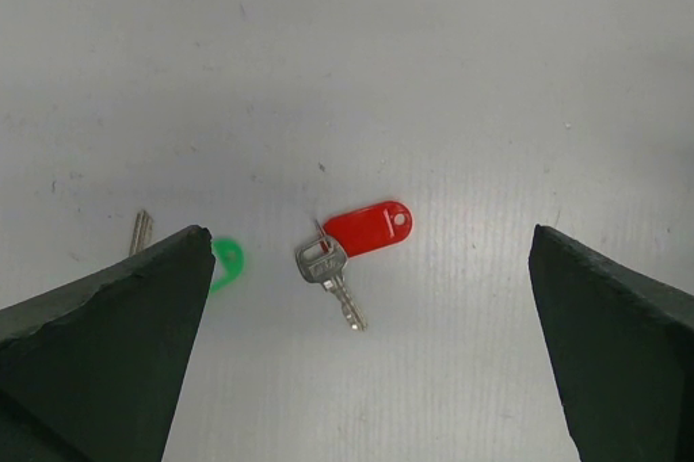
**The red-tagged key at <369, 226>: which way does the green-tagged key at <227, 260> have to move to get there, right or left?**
right

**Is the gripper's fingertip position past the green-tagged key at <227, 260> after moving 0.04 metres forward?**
no

